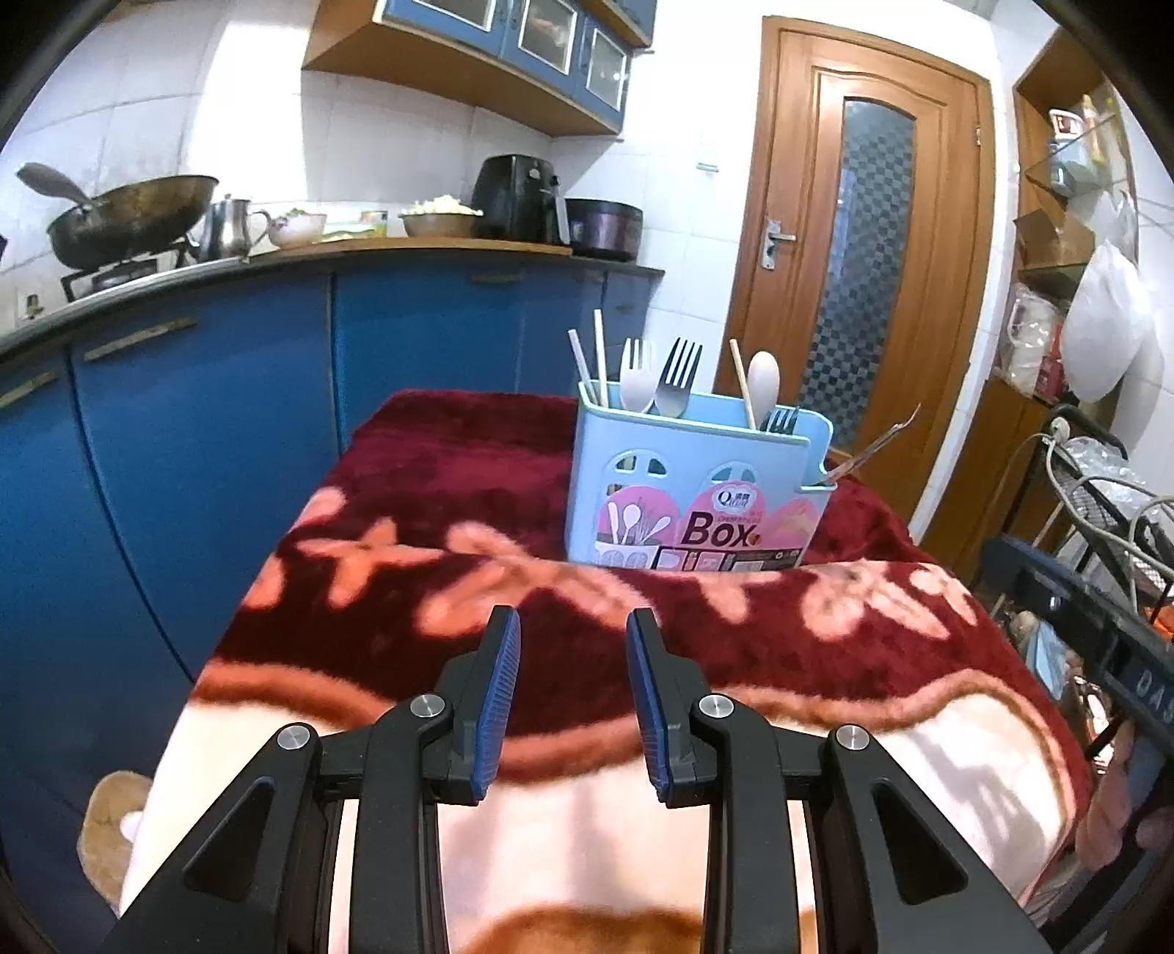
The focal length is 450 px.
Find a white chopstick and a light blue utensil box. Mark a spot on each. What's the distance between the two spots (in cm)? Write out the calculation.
White chopstick: pixel (585, 376), depth ≈ 28.8 cm
Light blue utensil box: pixel (695, 492), depth ≈ 27.5 cm
Difference across the image ≈ 10.2 cm
Depth difference = 28.8 − 27.5 = 1.3 cm
Straight-line distance = √(difference across the image² + depth difference²) = √(10.2² + 1.3²) = 10.3 cm
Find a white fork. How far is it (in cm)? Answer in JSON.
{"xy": [637, 365], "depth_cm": 29.6}
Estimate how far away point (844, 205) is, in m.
1.045
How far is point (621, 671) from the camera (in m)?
0.220
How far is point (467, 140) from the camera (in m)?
1.073
